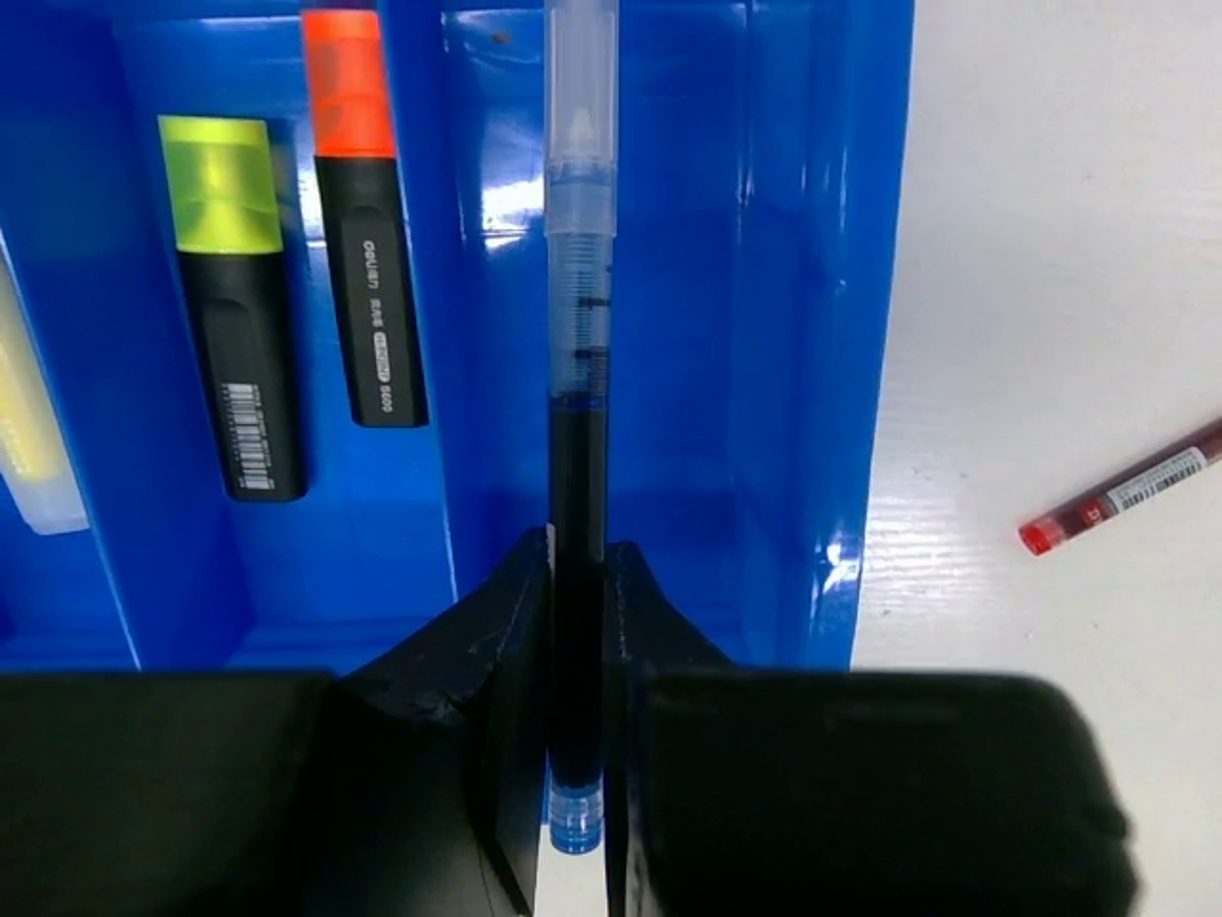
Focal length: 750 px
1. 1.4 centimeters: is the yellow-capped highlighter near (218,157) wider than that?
Yes.
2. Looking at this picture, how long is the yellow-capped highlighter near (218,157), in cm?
10
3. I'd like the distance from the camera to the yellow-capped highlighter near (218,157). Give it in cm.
18
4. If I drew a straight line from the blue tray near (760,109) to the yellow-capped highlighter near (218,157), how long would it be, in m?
0.14
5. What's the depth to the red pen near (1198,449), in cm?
24
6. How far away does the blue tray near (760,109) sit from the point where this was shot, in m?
0.19
